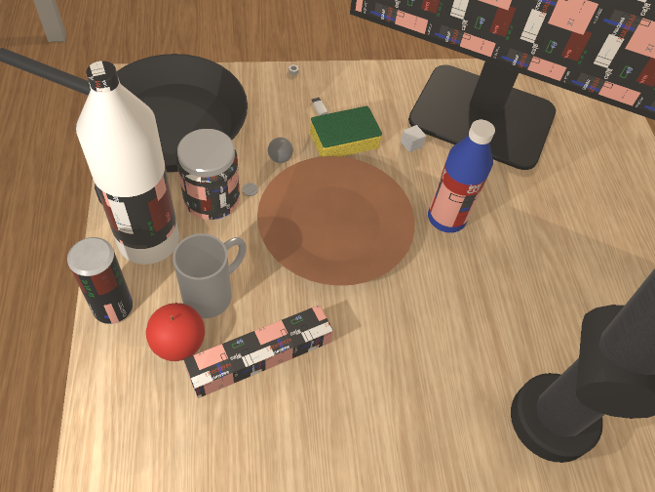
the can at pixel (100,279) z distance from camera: 73.9 centimetres
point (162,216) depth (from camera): 82.3 centimetres
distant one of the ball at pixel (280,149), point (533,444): the ball at pixel (280,149)
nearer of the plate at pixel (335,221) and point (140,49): the plate at pixel (335,221)
